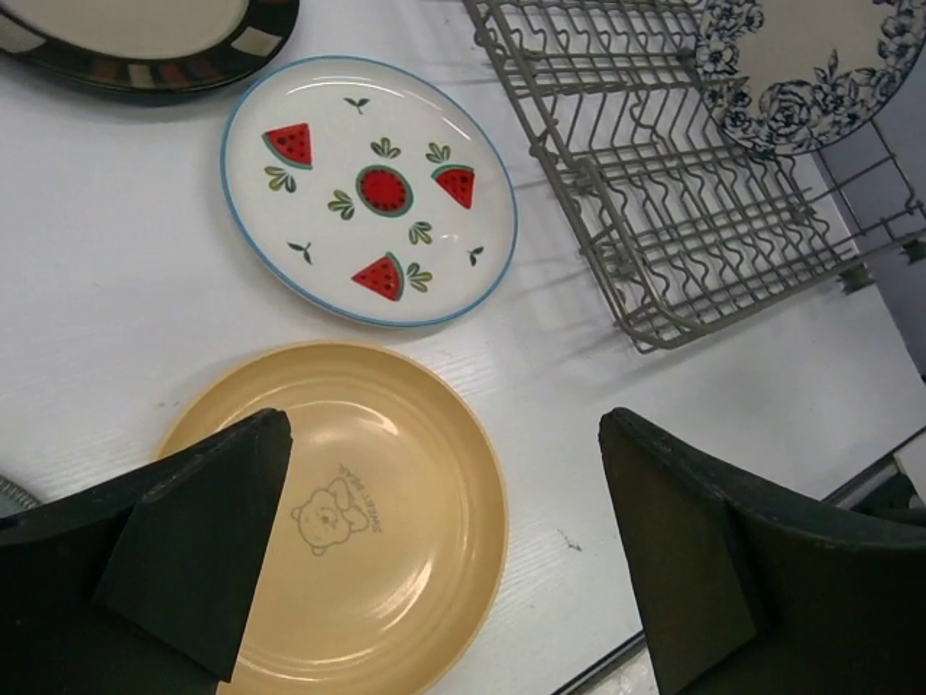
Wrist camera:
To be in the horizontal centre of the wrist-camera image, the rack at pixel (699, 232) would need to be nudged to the left.
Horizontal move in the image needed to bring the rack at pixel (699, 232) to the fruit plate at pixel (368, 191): left.
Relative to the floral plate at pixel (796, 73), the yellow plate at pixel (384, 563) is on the left in the image.
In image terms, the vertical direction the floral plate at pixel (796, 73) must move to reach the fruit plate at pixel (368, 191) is down.
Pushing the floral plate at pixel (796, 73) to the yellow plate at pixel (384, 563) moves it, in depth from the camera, closer
